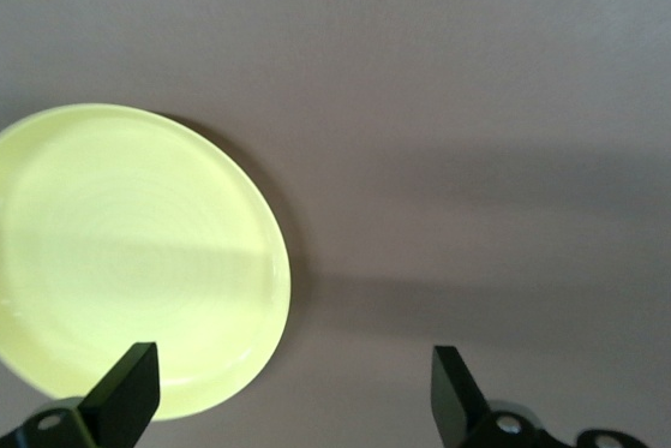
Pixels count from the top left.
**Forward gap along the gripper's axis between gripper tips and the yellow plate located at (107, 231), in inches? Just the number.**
3.9

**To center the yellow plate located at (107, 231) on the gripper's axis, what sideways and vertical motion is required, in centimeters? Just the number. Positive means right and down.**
-11.3, -2.4

